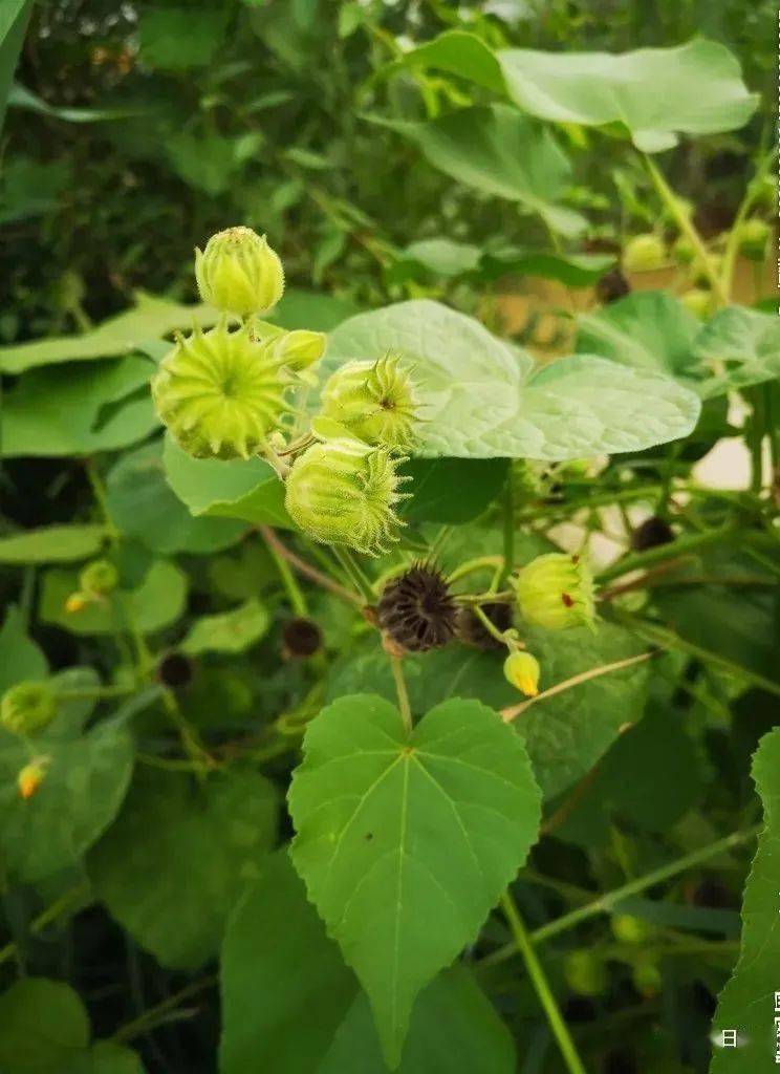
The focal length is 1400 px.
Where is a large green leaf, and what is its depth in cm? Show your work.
Location: (515, 393)
Endpoints: (331, 342), (689, 432)
Size in the image = sqrt((689 - 331)^2 + (432 - 342)^2) = 369 px
Real size: about 6.4 cm
Depth = focal length * real size / size in the image = 1400 * 6.4 / 369 = 24.3 cm
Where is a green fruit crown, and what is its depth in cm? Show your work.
Location: (223, 392)
Endpoints: (155, 406), (294, 378)
Size in the image = sqrt((294 - 155)^2 + (406 - 378)^2) = 142 px
Real size: about 2.1 cm
Depth = focal length * real size / size in the image = 1400 * 2.1 / 142 = 20.7 cm
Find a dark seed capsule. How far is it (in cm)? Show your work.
Location: (417, 610)
Endpoints: (414, 565), (421, 652)
Size in the image = sqrt((421 - 414)^2 + (652 - 565)^2) = 87 px
Real size: about 1.6 cm
Depth = focal length * real size / size in the image = 1400 * 1.6 / 87 = 25.7 cm
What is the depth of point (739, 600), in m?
0.345
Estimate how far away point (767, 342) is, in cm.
27.3
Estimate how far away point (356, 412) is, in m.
0.221
